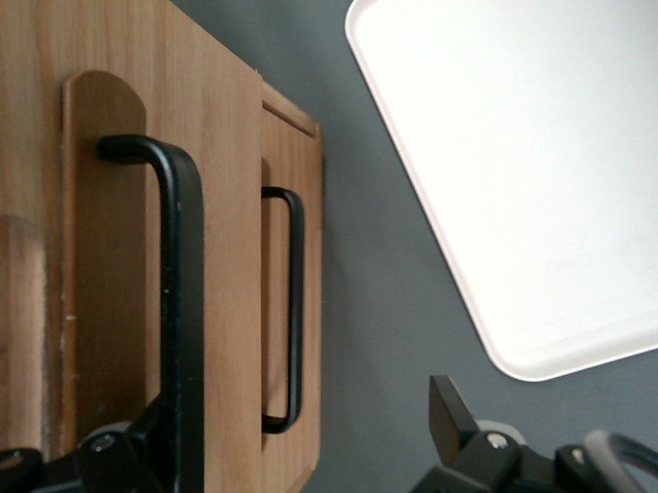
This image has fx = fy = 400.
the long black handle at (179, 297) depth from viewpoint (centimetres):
12
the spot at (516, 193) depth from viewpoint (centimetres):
34
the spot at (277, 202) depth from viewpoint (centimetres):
29
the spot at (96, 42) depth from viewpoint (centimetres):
15
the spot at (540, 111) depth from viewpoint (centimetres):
33
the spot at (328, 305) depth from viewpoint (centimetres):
40
